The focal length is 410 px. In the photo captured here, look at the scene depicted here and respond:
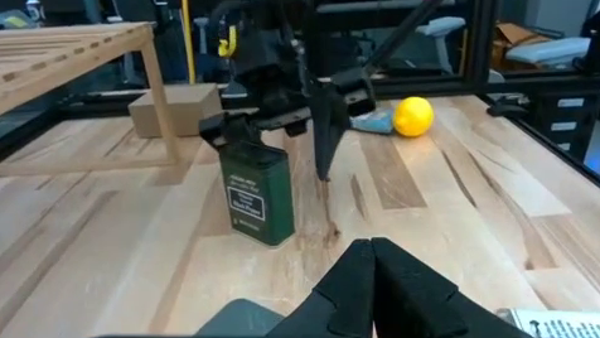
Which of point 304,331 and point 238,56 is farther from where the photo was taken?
point 238,56

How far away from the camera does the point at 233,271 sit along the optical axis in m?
0.343

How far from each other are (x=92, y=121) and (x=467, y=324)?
79.6 centimetres

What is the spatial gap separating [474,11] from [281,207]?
522 millimetres

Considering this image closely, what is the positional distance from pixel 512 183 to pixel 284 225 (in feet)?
0.851

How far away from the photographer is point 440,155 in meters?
0.510

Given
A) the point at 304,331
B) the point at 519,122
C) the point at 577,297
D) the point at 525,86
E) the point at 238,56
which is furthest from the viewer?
the point at 525,86

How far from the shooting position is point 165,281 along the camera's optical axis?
33.9 cm

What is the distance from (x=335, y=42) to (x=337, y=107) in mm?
675

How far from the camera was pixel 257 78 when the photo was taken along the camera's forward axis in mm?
394

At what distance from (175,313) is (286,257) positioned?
10.0 cm

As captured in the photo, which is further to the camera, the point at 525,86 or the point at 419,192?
the point at 525,86

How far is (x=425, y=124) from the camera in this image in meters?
0.555

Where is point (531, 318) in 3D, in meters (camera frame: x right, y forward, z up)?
(0.129, 0.215, -0.083)

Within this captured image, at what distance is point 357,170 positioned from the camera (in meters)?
0.491

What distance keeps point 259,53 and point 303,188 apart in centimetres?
15.7

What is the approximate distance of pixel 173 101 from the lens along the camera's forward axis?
0.624 m

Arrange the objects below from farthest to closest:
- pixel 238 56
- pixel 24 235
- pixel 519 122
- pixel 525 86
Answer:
pixel 525 86
pixel 519 122
pixel 24 235
pixel 238 56

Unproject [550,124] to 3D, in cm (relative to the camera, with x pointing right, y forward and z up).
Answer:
(46.4, 73.3, 8.3)

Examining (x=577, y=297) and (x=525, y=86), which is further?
(x=525, y=86)

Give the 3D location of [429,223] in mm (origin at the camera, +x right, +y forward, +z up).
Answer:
(123, 381, -52)

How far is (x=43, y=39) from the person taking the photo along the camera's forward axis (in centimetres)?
38.8

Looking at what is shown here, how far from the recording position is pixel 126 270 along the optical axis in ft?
1.173
